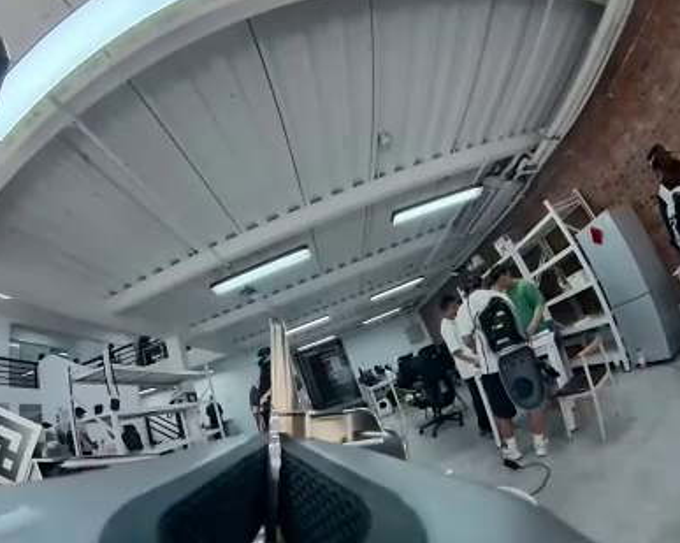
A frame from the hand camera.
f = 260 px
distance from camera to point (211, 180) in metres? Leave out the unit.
1.90
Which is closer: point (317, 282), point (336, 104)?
point (336, 104)
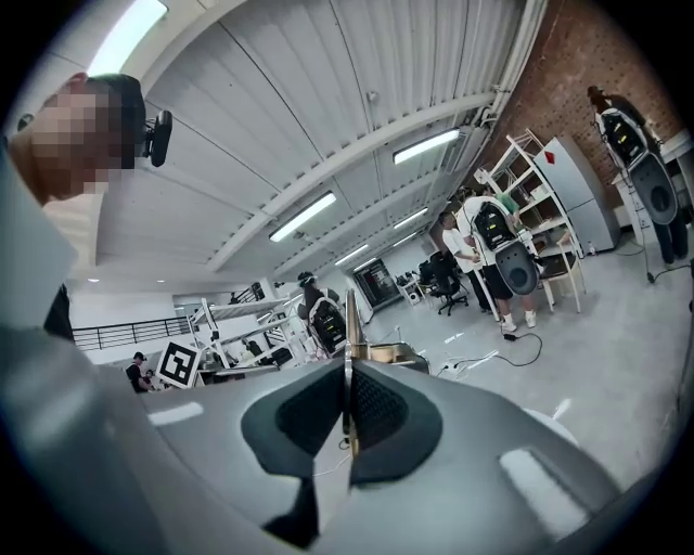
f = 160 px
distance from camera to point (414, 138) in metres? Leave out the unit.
2.05
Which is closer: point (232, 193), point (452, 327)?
point (232, 193)
